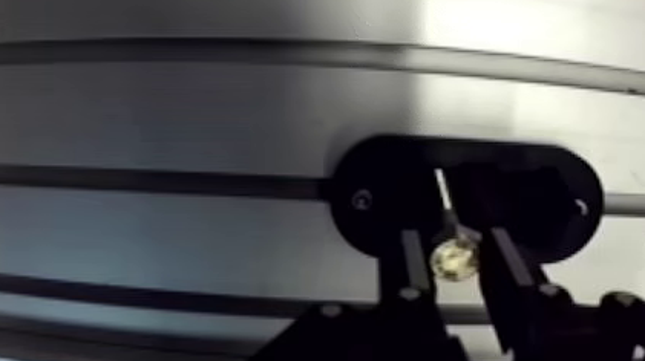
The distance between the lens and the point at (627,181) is 21.4 cm.
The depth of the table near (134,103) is 21.1 cm.
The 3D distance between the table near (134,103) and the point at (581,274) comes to 19.0 cm.
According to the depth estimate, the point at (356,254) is 22.4 cm from the camera.
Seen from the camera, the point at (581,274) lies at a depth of 22.4 cm.
